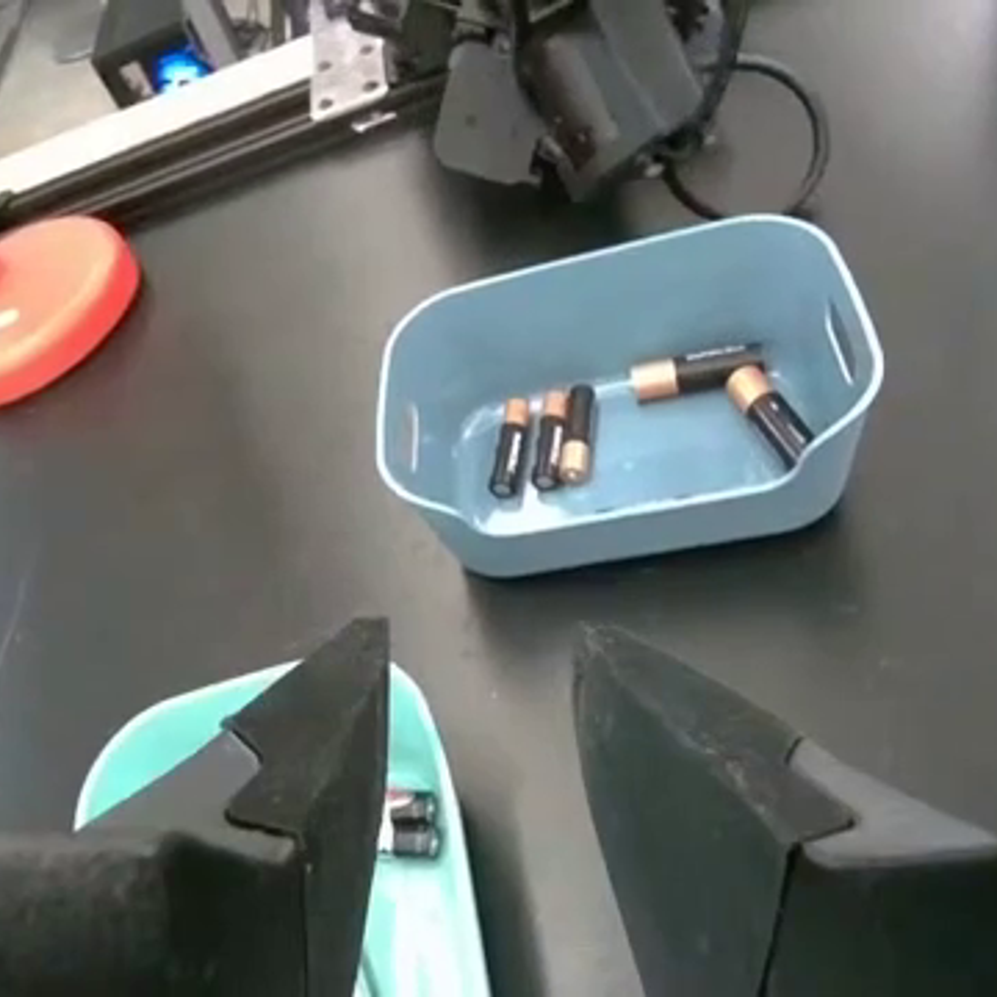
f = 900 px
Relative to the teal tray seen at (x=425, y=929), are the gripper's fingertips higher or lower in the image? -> Higher.
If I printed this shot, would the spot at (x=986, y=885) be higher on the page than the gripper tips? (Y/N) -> N.
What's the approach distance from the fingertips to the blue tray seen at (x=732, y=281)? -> Roughly 22 cm.
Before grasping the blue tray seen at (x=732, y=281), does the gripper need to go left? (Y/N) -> N.
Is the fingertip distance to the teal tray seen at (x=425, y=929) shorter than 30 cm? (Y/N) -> Y.
